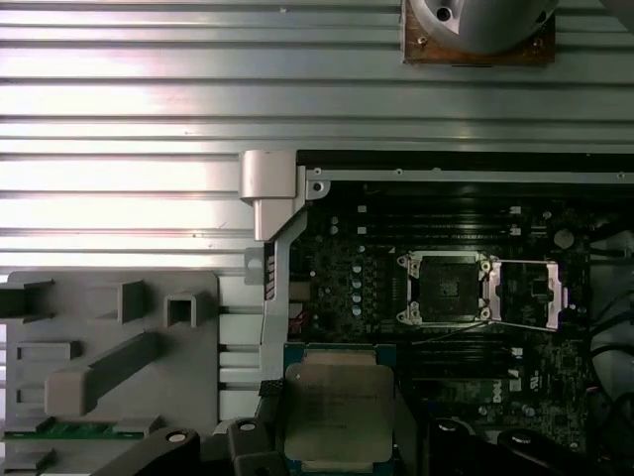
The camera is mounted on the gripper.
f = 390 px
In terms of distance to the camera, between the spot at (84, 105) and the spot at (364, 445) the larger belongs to the spot at (84, 105).
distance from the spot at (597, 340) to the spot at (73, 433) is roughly 534 millimeters
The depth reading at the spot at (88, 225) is 410 millimeters.
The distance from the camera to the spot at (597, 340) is 400 millimeters.
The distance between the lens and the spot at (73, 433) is 378 millimeters.
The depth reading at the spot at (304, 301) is 364 millimeters.
